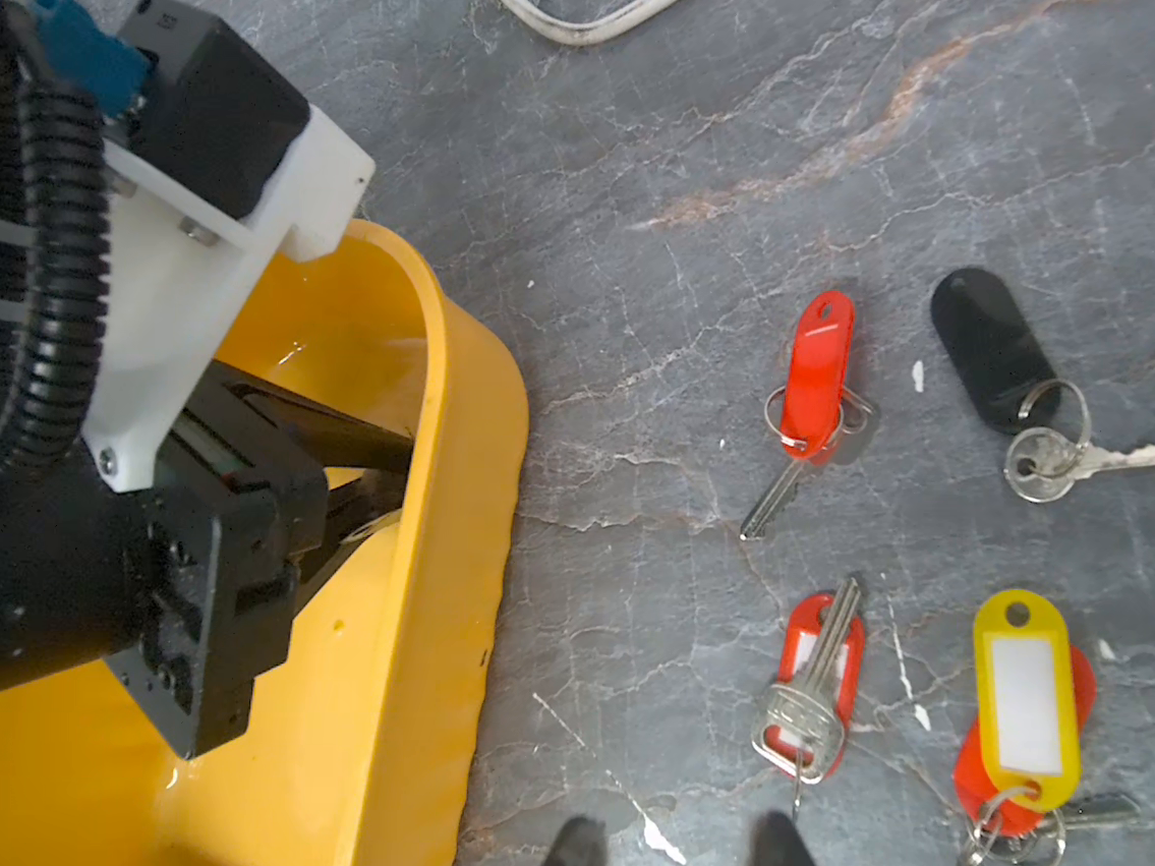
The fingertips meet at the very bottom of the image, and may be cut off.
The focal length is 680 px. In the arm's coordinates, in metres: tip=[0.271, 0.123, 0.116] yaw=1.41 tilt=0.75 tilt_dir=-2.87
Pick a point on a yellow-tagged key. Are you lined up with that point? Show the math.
Yellow-tagged key: pixel (1032, 755)
Going straight down, the gripper lands at: (819, 712)
Gap right in the image ~ 0.053 m
Gap up in the image ~ -0.005 m
Image right, in the arm's axes = (cos(yaw), sin(yaw)) = (cos(1.41), sin(1.41)) = (0.160, 0.987)
Image up, in the arm's axes = (-sin(yaw), cos(yaw)) = (-0.987, 0.160)
Move = gap right * image right + gap up * image up = 0.053 * (0.160, 0.987) + (-0.005) * (-0.987, 0.160) = (0.013, 0.052) m
Goal = tip + move = (0.271, 0.123) + (0.013, 0.052) = (0.284, 0.175) m
Distance to move = sqrt(0.013**2 + 0.052**2) = 0.054 m
Lined up (within 0.02 m)? 0.054 >= 0.02, so no
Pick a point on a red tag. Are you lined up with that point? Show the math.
Red tag: pixel (821, 348)
Going straight down, the gripper lands at: (819, 712)
Gap right in the image ~ 0.006 m
Gap up in the image ~ 0.097 m
Image right, in the arm's axes = (cos(yaw), sin(yaw)) = (cos(1.41), sin(1.41)) = (0.160, 0.987)
Image up, in the arm's axes = (-sin(yaw), cos(yaw)) = (-0.987, 0.160)
Move = gap right * image right + gap up * image up = 0.006 * (0.160, 0.987) + 0.097 * (-0.987, 0.160) = (-0.095, 0.021) m
Goal = tip + move = (0.271, 0.123) + (-0.095, 0.021) = (0.176, 0.144) m
Distance to move = sqrt((-0.095)**2 + 0.021**2) = 0.097 m
Lined up (within 0.02 m)? 0.097 >= 0.02, so no
